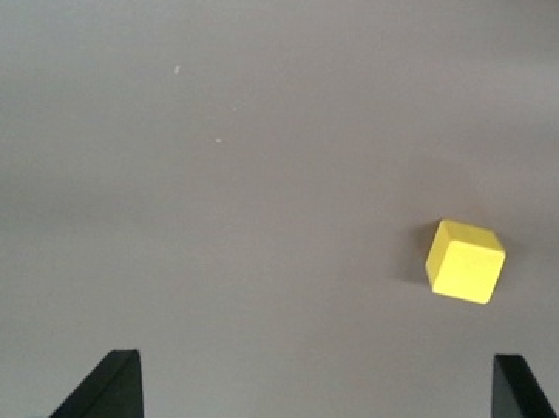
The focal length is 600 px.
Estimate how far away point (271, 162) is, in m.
0.512
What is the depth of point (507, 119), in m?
0.507
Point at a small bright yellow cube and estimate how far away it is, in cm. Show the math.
Pixel: (467, 258)
Edge pixels: (456, 297), (474, 227)
Span in the image = sqrt((474 - 456)^2 + (297 - 227)^2) = 72 px
Actual span: about 6.2 cm
Depth = focal length * actual span / span in the image = 600 * 6.2 / 72 = 51.7 cm
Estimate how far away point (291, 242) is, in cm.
53.1
